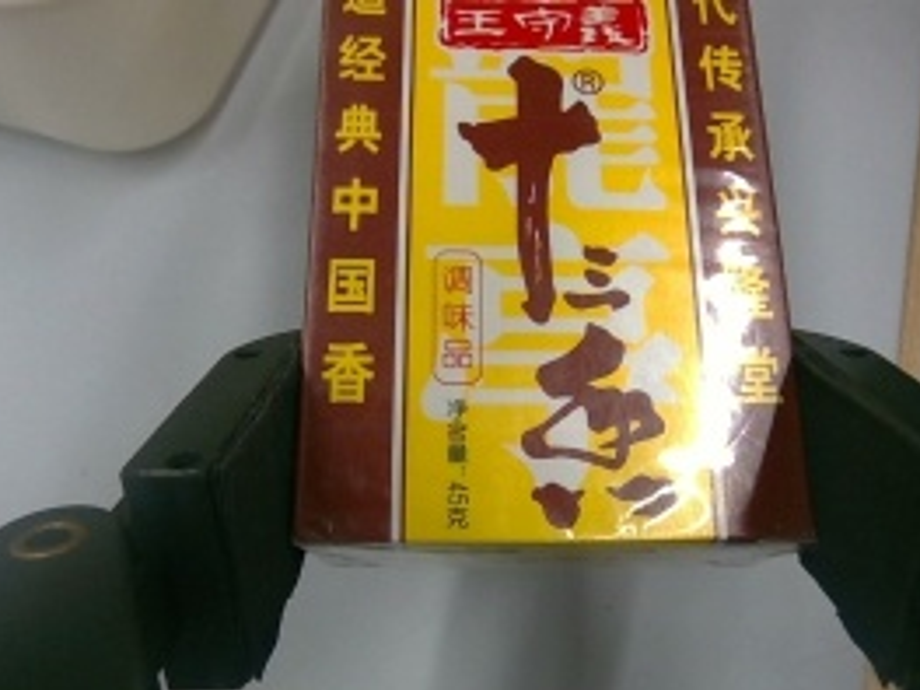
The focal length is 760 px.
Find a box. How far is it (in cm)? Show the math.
Pixel: (550, 390)
Endpoints: (309, 278), (781, 278)
Size in the image = 781 - 309 = 472 px
Physical size ~ 5.3 cm
Depth = focal length * physical size / size in the image = 760 * 5.3 / 472 = 8.5 cm
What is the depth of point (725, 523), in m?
0.079
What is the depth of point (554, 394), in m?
0.081
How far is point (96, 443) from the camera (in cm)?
15.0
